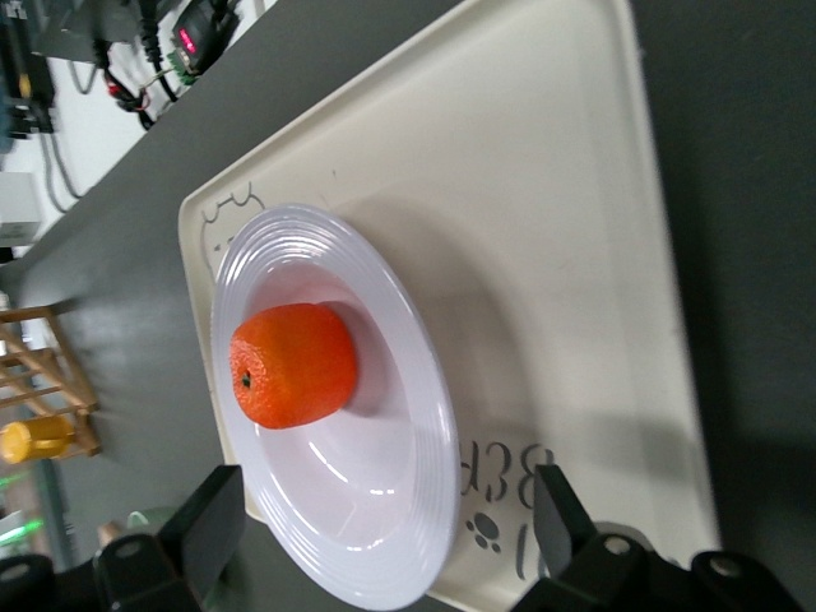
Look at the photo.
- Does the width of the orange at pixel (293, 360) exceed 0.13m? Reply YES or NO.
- NO.
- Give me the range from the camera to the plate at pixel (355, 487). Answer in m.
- Close to 0.311m.
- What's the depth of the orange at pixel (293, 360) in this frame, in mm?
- Estimated at 250mm.
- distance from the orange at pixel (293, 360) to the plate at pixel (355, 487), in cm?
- That's roughly 10.9cm.
